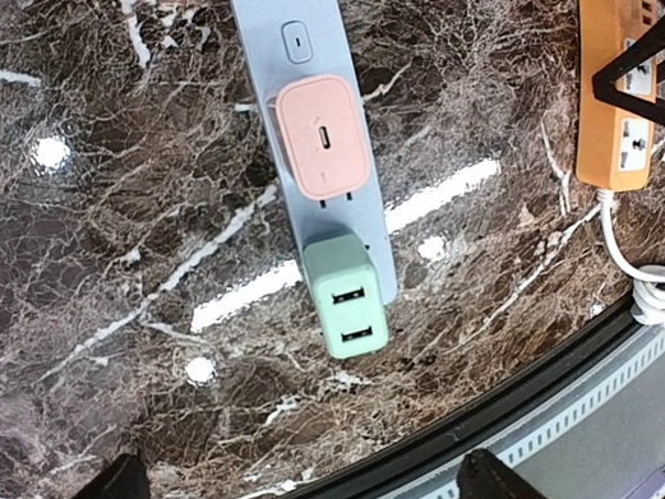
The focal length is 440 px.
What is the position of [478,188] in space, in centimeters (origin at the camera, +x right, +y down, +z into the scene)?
(8.6, -3.6, 24.9)

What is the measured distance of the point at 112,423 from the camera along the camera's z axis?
24.4 cm

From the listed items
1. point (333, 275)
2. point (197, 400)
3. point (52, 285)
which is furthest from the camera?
point (197, 400)

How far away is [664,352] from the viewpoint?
1.256ft

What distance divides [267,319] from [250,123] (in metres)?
0.108

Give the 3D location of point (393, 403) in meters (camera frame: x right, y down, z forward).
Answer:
(0.044, 0.108, 0.293)

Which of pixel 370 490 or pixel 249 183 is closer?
pixel 249 183

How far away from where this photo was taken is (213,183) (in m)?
0.209

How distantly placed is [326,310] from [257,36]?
0.115 m

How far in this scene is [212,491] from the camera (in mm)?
285

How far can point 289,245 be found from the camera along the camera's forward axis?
23.1 centimetres

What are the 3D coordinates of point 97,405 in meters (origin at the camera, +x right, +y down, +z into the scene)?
(-0.146, 0.099, 0.236)

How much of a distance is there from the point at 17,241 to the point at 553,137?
32.1 cm

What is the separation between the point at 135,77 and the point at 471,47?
0.176 metres

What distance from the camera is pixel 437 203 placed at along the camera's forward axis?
0.245 m

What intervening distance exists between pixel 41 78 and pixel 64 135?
3.2 centimetres

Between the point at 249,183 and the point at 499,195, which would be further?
the point at 499,195

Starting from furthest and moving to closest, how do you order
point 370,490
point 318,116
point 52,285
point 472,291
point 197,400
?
point 370,490, point 472,291, point 197,400, point 52,285, point 318,116

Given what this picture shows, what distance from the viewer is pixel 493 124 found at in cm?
23.7

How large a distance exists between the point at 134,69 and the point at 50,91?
4.4 cm

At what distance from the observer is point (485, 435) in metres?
0.336

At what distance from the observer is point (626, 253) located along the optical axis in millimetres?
308
